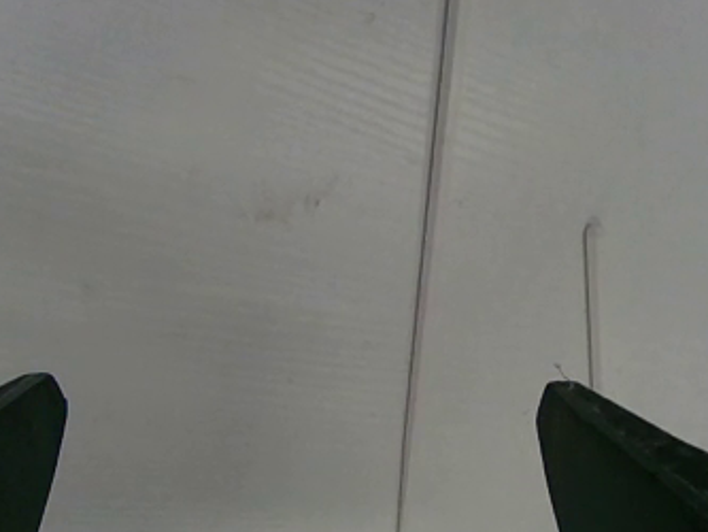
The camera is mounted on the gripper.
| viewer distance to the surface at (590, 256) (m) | 0.32 |
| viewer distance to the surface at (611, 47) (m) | 0.30 |
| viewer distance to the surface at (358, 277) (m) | 0.29 |
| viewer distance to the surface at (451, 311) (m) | 0.30 |
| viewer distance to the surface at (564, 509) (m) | 0.14 |
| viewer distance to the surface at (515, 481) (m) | 0.34 |
